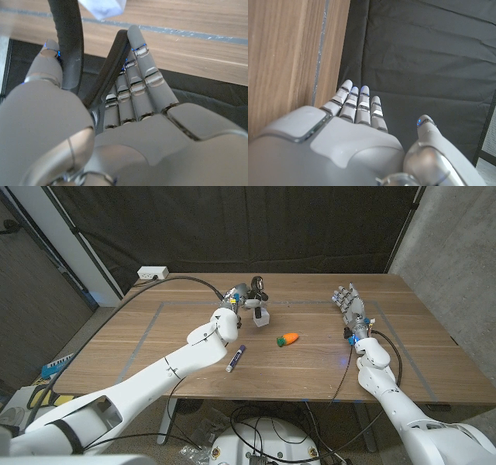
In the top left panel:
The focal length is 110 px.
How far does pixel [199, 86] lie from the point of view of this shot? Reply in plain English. Along the camera's viewing axis, pixel [199, 86] is 20.2 inches out.
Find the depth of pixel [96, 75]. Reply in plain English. Pixel [96, 75] sits 21.4 inches from the camera.
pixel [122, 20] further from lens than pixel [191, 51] No
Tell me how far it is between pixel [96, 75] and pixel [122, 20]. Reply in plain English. The straight-line distance between pixel [96, 75] and pixel [122, 20] is 12.3 inches.
